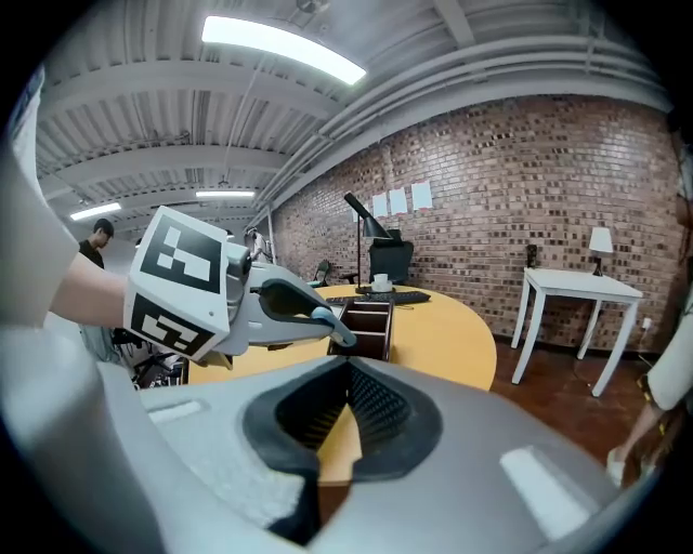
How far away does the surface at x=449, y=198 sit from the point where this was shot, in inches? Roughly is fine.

55 inches

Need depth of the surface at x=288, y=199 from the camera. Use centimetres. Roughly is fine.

370 centimetres

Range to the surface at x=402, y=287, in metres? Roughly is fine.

0.92 metres

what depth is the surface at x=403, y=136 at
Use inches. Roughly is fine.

62 inches

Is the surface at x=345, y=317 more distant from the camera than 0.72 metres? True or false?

false

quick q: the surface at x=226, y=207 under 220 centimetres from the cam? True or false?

false

